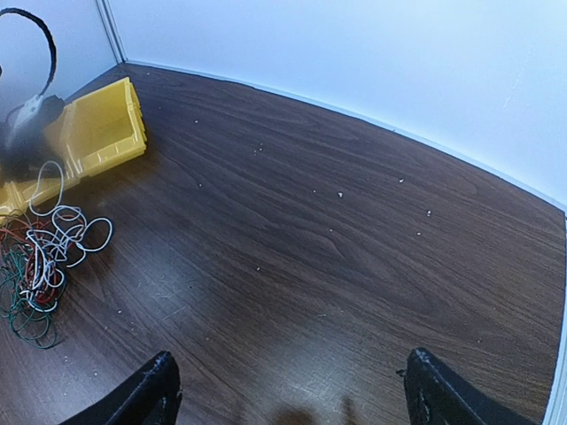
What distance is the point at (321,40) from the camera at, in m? Approximately 0.424 meters.
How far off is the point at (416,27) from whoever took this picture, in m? Around 0.328 meters.
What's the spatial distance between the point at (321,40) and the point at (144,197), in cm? Just about 35.8 centimeters.
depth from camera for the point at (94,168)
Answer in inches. It's 14.8 inches away.
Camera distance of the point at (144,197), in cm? Depth: 37.9 centimeters.
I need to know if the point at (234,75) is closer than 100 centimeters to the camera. yes
